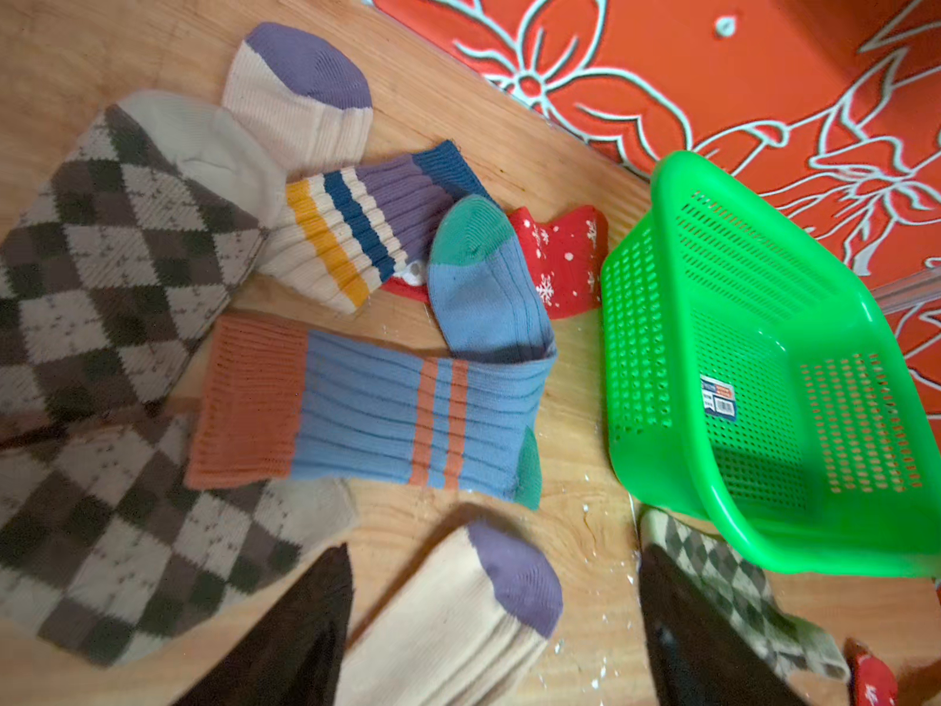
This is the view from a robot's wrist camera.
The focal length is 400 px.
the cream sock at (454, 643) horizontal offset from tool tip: left 1.7 centimeters
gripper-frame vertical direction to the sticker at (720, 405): down
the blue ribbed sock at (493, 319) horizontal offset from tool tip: right 0.2 centimeters
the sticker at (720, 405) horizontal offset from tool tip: right 22.1 centimeters
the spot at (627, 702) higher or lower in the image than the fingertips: lower
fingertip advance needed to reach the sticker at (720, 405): 24.9 centimeters
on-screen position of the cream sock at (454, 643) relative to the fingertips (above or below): below
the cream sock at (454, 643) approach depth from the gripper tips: 4.7 centimeters
